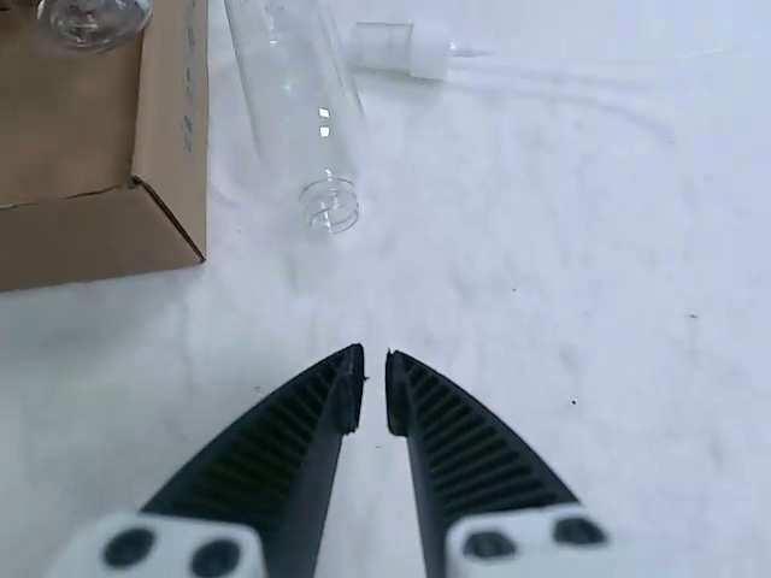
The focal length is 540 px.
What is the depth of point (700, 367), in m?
0.223
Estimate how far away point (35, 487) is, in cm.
19.0
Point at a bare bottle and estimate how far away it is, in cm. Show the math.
Position in the image: (295, 114)
Edge pixels: (250, 123), (357, 99)
Apparent span = √((357 − 250)² + (123 − 99)²) = 110 px
True span ≈ 5.4 cm
Depth = focal length × true span ÷ apparent span = 540 × 5.4 ÷ 110 = 26.5 cm
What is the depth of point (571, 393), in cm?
21.4
